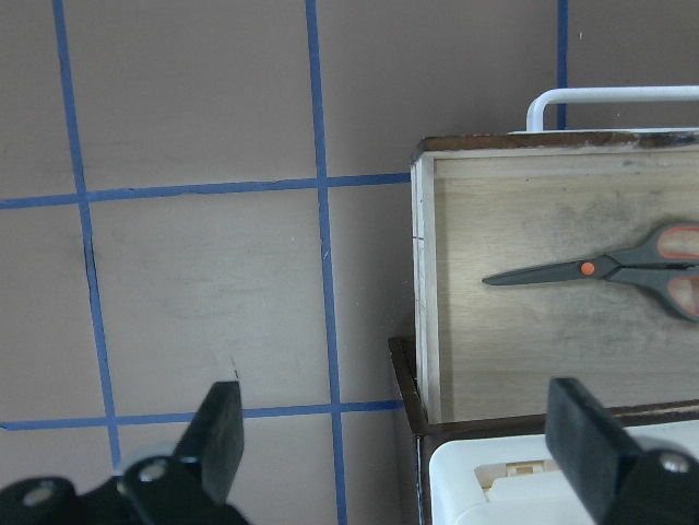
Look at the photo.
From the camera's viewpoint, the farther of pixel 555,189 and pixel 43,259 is pixel 43,259.
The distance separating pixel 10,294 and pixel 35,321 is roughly 3.6 cm.
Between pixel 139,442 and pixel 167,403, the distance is 5.6 cm.
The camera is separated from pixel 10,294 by 52.3 cm.
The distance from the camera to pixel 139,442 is 54.7 cm.
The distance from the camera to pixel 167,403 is 54.1 cm.
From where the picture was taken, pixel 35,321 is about 52.7 cm away.
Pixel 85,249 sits 51.7 cm from the camera.
